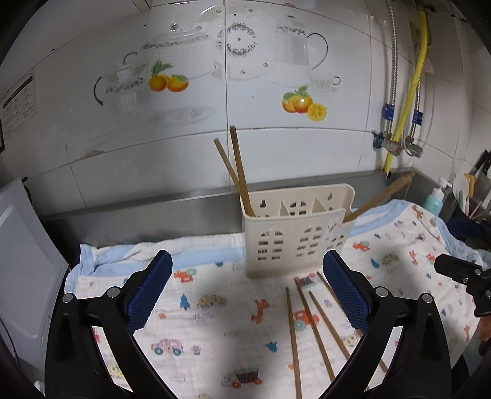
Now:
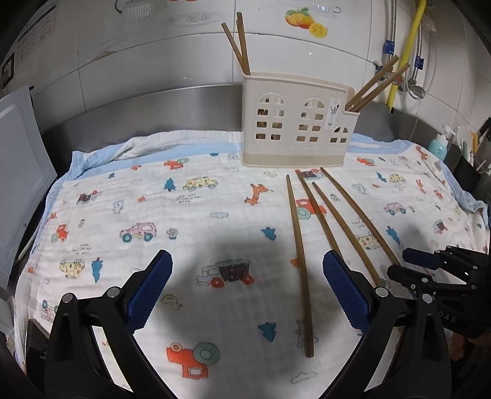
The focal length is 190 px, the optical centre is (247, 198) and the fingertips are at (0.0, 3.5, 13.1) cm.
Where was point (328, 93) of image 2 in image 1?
[326, 218]
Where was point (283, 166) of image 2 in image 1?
[283, 275]
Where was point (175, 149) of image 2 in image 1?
[182, 255]
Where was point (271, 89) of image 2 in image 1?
[271, 226]
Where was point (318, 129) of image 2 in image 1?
[316, 245]
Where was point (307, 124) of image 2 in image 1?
[305, 244]
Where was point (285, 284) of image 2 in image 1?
[284, 383]
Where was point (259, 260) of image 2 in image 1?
[265, 368]
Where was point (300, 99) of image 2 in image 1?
[298, 230]
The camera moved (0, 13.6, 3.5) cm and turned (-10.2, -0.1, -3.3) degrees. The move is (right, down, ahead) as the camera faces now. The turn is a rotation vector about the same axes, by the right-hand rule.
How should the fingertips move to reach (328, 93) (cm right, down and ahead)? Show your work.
Match in image 1: (326, 218)
Lens distortion: too large to triangulate
Estimated depth ≈ 21.8 cm
Right of the camera ≈ 11.3 cm
Down from the camera ≈ -14.6 cm
Offset = (right, down, depth) − fingertips = (11.3, -14.6, 21.8) − (0.0, 3.5, 13.1) = (11.3, -18.1, 8.7) cm
Would closing now pinch that exact spot? no
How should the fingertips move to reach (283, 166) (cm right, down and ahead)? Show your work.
Match in image 1: (283, 275)
Lens distortion: too large to triangulate
Estimated depth ≈ 30.1 cm
Right of the camera ≈ 5.8 cm
Down from the camera ≈ -5.2 cm
Offset = (right, down, depth) − fingertips = (5.8, -5.2, 30.1) − (0.0, 3.5, 13.1) = (5.8, -8.7, 17.0) cm
Would closing now pinch that exact spot? no
